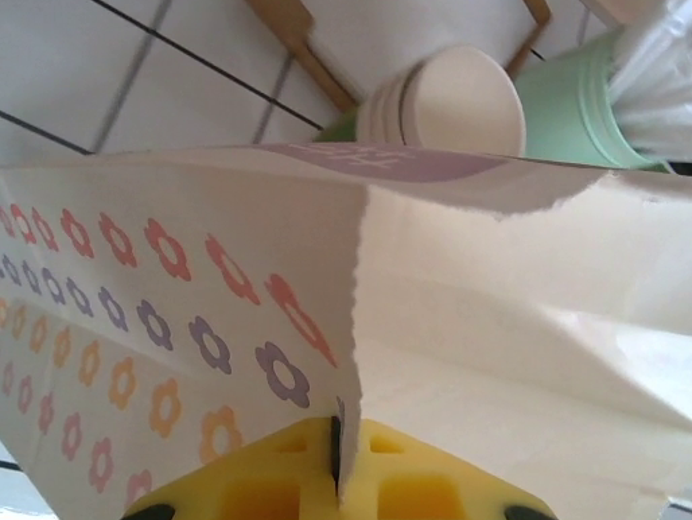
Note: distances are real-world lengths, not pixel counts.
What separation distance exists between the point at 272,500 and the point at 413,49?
0.419 meters

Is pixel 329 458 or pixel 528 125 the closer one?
pixel 329 458

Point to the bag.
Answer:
[549,332]

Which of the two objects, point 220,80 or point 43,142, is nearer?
point 43,142

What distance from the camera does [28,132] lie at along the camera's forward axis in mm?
333

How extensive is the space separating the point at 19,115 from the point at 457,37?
0.342 meters

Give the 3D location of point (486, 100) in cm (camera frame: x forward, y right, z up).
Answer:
(32.0, 8.4, 9.6)

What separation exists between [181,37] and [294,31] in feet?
0.274

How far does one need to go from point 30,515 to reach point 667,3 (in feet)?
1.652

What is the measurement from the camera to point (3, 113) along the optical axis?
1.070ft

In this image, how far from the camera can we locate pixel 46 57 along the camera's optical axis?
1.111 feet

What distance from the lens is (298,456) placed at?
0.077 m

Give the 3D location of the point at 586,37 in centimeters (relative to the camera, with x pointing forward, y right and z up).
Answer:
(60.8, 27.5, 25.5)

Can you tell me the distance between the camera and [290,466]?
74 millimetres

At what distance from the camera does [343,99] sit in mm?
425

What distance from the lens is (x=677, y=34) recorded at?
12.69 inches

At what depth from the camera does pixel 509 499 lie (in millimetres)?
66

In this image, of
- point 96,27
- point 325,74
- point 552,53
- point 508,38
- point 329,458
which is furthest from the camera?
point 552,53
